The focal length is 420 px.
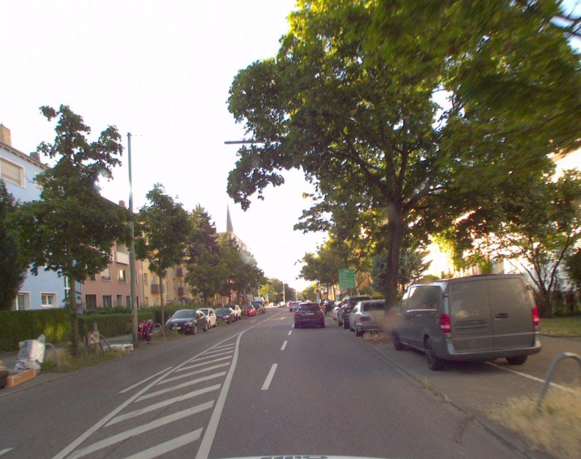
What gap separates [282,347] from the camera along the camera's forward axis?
13.3 meters

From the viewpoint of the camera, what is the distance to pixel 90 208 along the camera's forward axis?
1337 cm

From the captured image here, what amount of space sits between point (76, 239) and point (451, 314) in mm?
11189

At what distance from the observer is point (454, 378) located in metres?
7.27

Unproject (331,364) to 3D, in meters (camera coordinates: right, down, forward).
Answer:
(0.95, 3.10, 9.36)

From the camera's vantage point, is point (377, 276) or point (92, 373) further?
point (377, 276)

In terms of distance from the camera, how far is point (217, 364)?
10.1 metres

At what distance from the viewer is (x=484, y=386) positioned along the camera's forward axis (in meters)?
6.44

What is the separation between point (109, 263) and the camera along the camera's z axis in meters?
14.2

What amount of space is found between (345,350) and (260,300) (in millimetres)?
54597

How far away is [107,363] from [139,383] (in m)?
4.94

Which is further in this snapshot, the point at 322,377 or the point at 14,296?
the point at 14,296

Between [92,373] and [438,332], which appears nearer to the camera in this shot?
[438,332]

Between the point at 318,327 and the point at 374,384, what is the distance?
15.7 metres

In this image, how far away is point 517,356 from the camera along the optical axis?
26.5 feet

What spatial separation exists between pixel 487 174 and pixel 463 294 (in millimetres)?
3166

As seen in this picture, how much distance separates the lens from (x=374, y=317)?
15.6 metres

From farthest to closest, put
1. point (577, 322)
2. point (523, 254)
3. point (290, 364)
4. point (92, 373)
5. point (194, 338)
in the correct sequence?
point (194, 338), point (523, 254), point (577, 322), point (92, 373), point (290, 364)

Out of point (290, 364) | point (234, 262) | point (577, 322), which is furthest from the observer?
point (234, 262)

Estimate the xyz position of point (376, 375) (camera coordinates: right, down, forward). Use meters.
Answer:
(1.70, 2.84, 7.95)

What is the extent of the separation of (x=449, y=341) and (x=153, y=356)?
9909 mm

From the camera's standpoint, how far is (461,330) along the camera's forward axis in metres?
7.59

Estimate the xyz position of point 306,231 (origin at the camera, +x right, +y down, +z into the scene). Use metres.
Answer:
(1.01, 0.23, 26.42)
